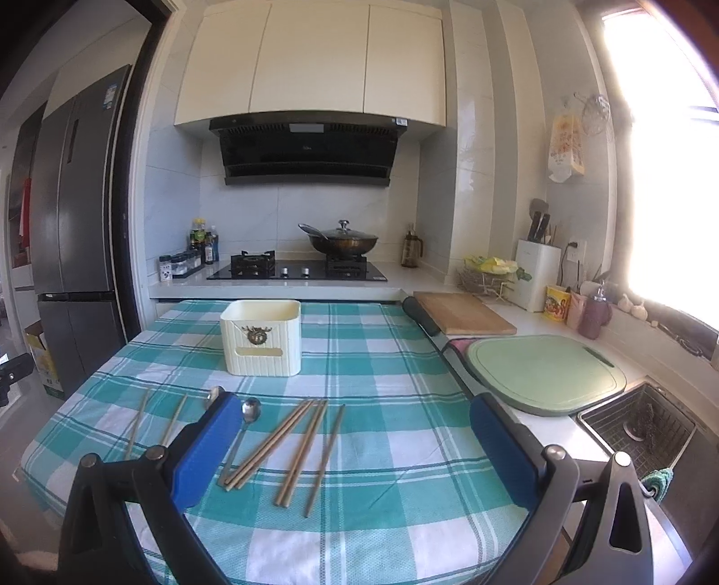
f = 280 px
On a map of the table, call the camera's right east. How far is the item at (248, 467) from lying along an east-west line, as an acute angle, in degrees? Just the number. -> 71
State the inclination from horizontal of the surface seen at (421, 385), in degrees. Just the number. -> 0
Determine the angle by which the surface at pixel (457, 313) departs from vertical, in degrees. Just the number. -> 89
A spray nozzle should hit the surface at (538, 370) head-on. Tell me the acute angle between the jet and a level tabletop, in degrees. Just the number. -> 90
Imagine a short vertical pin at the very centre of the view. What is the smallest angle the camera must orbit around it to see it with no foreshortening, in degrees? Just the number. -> 16
